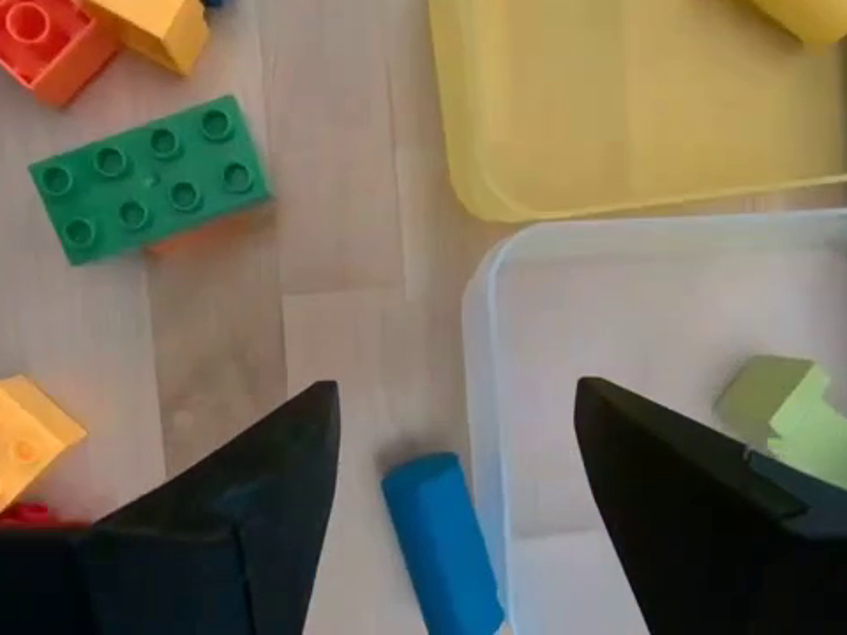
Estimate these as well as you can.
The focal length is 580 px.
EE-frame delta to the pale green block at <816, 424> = Right by 0.149 m / down by 0.059 m / forward by 0.095 m.
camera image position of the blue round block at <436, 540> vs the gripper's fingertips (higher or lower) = Lower.
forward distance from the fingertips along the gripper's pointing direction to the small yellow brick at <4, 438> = 0.067 m.
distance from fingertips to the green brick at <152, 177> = 0.120 m.
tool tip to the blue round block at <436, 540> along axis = 0.062 m.
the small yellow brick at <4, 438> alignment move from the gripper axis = Left by 0.142 m / down by 0.048 m.
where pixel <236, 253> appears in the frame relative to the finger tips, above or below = Above.
